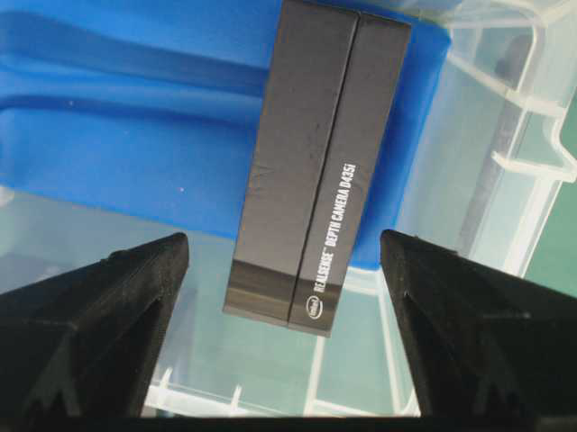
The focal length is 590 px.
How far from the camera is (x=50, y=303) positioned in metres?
0.10

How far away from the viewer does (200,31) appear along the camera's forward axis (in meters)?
0.33

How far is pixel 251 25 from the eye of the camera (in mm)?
327

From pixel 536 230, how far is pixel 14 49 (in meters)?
0.31

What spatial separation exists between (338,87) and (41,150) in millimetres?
218

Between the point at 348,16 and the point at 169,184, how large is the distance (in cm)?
17.2

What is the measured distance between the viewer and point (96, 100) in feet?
1.15

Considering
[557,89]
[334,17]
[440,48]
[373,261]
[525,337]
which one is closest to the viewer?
[525,337]

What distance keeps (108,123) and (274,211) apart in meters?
0.15

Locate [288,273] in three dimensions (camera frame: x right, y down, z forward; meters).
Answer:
(0.001, 0.023, 0.265)

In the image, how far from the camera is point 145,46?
0.33 meters

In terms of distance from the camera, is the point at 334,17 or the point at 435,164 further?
the point at 435,164

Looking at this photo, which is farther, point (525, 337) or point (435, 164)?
point (435, 164)

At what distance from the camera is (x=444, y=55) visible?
31.1 centimetres

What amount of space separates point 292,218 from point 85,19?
0.18 meters

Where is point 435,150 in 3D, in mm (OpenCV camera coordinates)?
(80, -39, 315)

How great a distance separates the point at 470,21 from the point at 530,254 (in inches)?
5.52

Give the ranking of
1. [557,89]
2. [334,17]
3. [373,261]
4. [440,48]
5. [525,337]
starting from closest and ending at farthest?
[525,337] < [557,89] < [334,17] < [440,48] < [373,261]

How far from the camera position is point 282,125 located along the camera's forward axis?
0.24 metres

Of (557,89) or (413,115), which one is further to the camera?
(413,115)

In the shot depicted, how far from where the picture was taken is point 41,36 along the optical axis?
0.34 metres

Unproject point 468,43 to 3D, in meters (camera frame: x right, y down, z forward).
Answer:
(0.091, -0.090, 0.292)

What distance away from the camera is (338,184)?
250 millimetres
